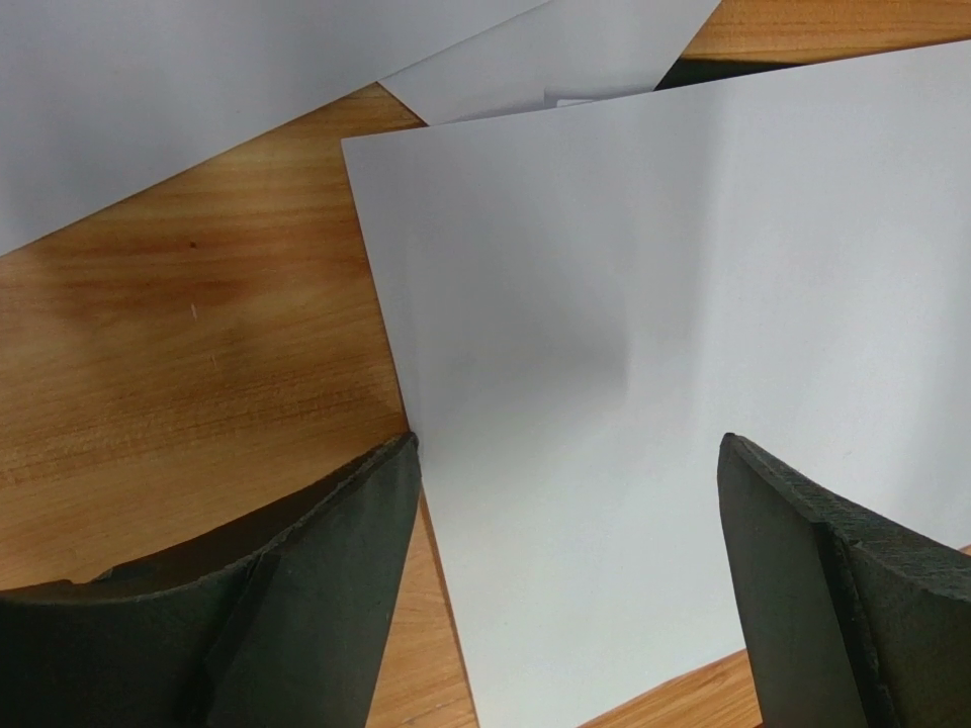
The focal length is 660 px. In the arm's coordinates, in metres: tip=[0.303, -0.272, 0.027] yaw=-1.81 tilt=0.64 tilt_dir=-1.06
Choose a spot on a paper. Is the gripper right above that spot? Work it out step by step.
Paper: pixel (584, 49)
Where the gripper would land: (528, 414)
Gap right in the picture ≈ 0.013 m
Gap up in the picture ≈ 0.082 m
Picture right, in the arm's axes = (cos(yaw), sin(yaw)) = (cos(-1.81), sin(-1.81)) = (-0.237, -0.972)
Picture up, in the arm's axes = (-sin(yaw), cos(yaw)) = (0.972, -0.237)
Move = gap right · picture right + gap up · picture up = 0.013 · (-0.237, -0.972) + 0.082 · (0.972, -0.237) = (0.077, -0.032) m
Goal = tip + move = (0.303, -0.272) + (0.077, -0.032) = (0.380, -0.304) m
Length of the move = √(0.077² + (-0.032)²) = 0.083 m
Lined up (within 0.02 m)? 0.083 ≥ 0.02, so no
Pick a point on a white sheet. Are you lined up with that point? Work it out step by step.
White sheet: pixel (80, 97)
Where the gripper would land: (528, 414)
Gap right in the picture ≈ -0.074 m
Gap up in the picture ≈ 0.076 m
Picture right, in the arm's axes = (cos(yaw), sin(yaw)) = (cos(-1.81), sin(-1.81)) = (-0.237, -0.972)
Picture up, in the arm's axes = (-sin(yaw), cos(yaw)) = (0.972, -0.237)
Move = gap right · picture right + gap up · picture up = -0.074 · (-0.237, -0.972) + 0.076 · (0.972, -0.237) = (0.091, 0.054) m
Goal = tip + move = (0.303, -0.272) + (0.091, 0.054) = (0.394, -0.218) m
Length of the move = √(0.091² + 0.054²) = 0.106 m
Lined up (within 0.02 m)? 0.106 ≥ 0.02, so no
